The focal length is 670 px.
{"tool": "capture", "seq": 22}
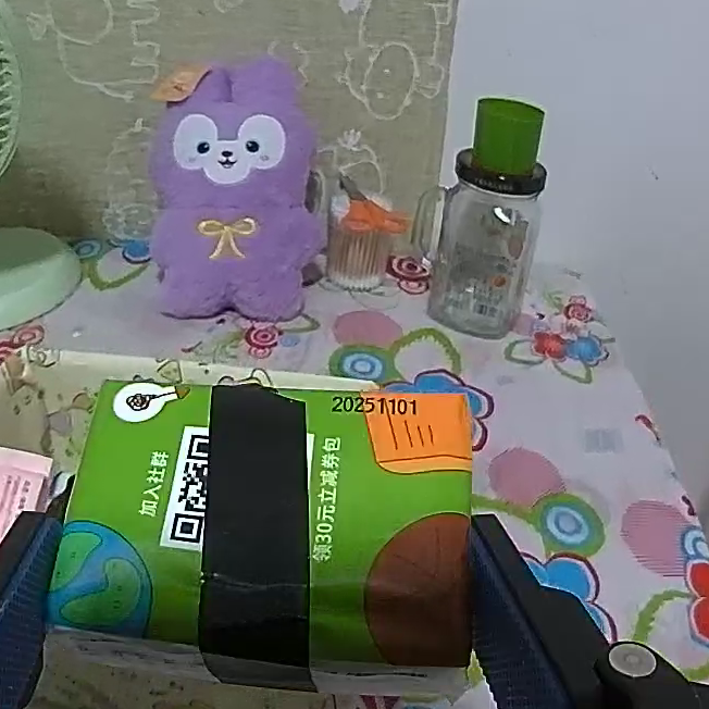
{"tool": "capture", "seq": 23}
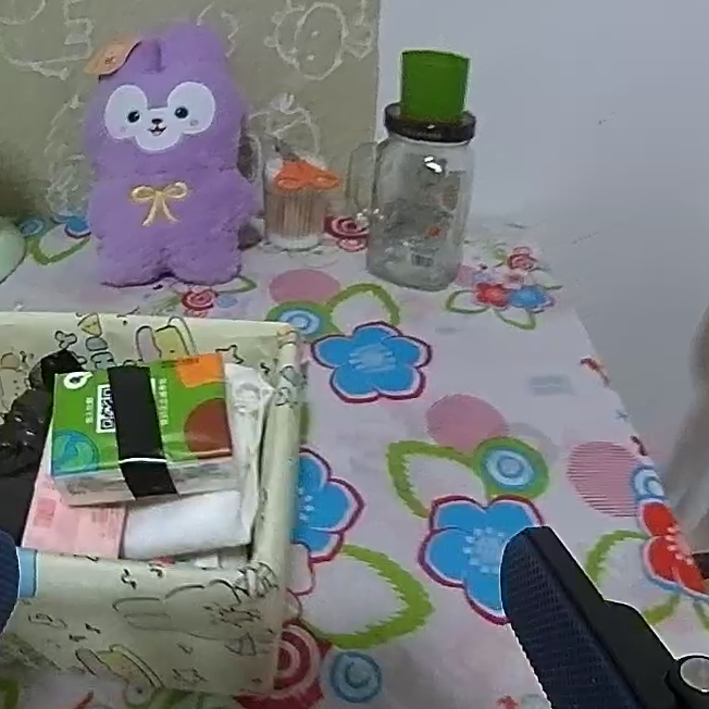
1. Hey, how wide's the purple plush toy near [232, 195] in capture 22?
0.120 metres.
